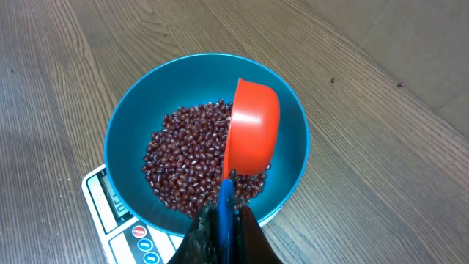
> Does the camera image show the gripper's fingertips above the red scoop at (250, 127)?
no
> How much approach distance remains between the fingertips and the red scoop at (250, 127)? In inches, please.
1.7
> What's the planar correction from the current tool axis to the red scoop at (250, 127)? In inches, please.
right by 0.4, up by 0.8
